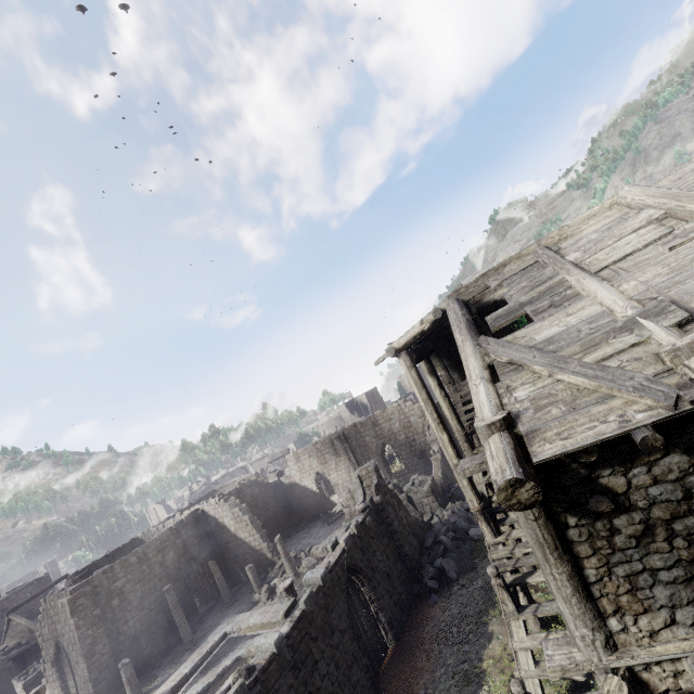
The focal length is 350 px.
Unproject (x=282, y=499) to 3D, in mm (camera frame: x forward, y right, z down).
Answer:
(37625, -6996, 16520)

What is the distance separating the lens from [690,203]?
620 cm

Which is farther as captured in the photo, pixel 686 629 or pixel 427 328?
pixel 427 328

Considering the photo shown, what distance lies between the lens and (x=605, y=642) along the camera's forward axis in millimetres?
4676

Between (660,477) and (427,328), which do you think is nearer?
(660,477)

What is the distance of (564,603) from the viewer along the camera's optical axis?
4871 mm

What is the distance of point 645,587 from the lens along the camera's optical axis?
457cm

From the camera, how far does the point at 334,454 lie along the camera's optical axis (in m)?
34.9

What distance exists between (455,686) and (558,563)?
8.37 metres

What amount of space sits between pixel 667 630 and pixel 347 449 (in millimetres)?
30258

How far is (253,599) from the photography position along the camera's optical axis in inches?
922

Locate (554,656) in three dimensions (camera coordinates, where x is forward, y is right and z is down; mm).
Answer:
(5062, 3030, 4517)

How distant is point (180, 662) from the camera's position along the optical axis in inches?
825

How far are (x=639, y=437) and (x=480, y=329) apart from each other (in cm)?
585

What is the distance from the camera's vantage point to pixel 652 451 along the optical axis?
400 centimetres

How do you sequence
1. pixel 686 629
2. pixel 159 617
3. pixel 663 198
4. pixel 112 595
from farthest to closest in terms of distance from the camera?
pixel 159 617
pixel 112 595
pixel 663 198
pixel 686 629

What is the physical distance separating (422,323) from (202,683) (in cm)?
2210

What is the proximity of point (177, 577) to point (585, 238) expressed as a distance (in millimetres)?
32390

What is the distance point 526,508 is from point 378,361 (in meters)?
7.58

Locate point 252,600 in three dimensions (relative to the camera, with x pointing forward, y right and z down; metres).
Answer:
(23.38, -6.39, 17.06)

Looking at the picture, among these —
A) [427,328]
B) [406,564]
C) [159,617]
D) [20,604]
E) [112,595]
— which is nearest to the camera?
[427,328]

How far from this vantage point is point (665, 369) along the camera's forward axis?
4406 mm

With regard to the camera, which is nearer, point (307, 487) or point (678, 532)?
point (678, 532)
